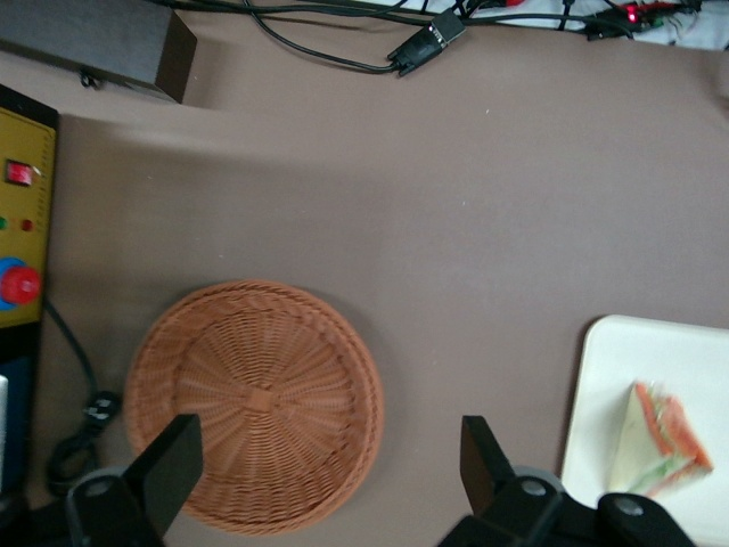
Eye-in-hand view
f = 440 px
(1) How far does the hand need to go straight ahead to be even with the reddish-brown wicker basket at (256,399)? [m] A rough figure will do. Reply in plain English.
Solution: Around 0.35 metres forward.
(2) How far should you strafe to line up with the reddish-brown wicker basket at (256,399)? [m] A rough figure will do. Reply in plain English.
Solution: Estimate: 0.12 metres left.
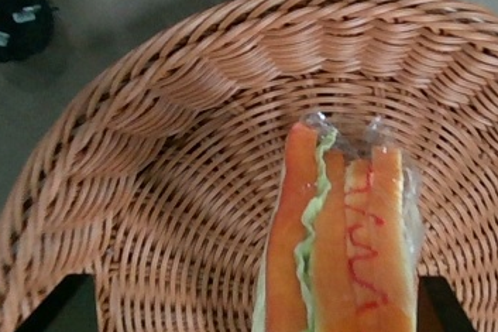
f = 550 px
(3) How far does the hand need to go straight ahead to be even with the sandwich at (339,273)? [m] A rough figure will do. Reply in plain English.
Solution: Around 0.01 metres forward.
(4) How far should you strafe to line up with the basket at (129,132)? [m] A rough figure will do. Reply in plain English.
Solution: Estimate: 0.06 metres left.
